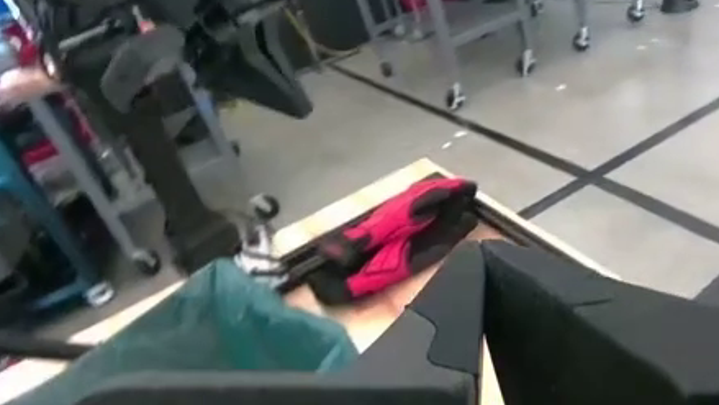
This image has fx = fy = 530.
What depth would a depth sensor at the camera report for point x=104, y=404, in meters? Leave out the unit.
0.04
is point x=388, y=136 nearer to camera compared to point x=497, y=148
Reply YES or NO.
NO.
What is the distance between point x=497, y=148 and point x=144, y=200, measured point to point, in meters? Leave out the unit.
1.86
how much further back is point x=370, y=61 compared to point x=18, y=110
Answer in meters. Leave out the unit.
2.31
